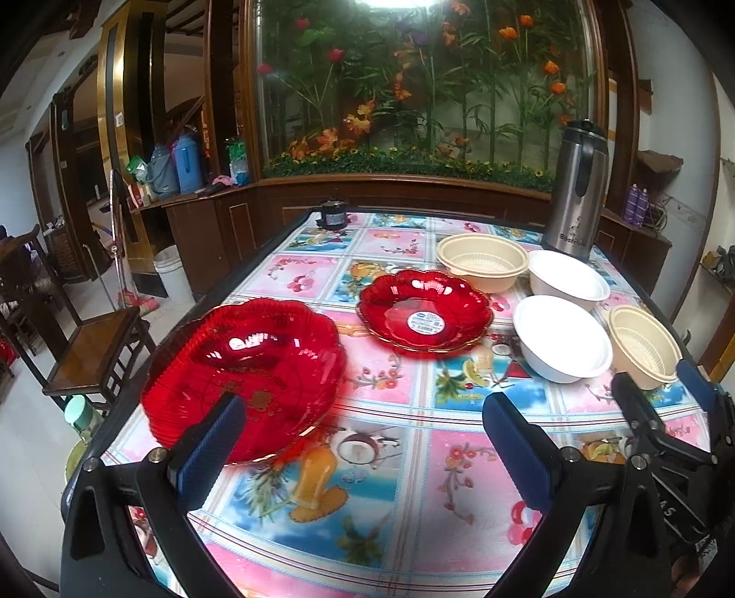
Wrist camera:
Q1. How far away from the viewer does the large red plate seen at (244, 373) sit?
[A] 591 mm
[B] 280 mm
A1. B

Q2. How far away does the sticker seen at (425, 317) sit from the point where this was shot?
[A] 766 mm
[B] 359 mm
[C] 3493 mm
[D] 1636 mm
A2. B

Q3. Tell me the distance from the viewpoint to the surface at (132, 315).
[A] 815 mm
[B] 468 mm
A3. A

Q4. In terms of distance to the camera, which is greater: the surface at (381, 463) or the surface at (504, 390)?
[A] the surface at (381, 463)
[B] the surface at (504, 390)
A4. B

Q5. Tell me the depth offset from the patterned tablecloth seen at (368, 460) to the surface at (438, 177).
[A] 955 mm
[B] 623 mm
A5. A

Q6. distance from camera to the surface at (287, 104)?
[A] 698 mm
[B] 1093 mm
[C] 1713 mm
A6. B

Q7. The surface at (184, 170) further away than the surface at (588, 435)?
[A] Yes
[B] No
A7. A

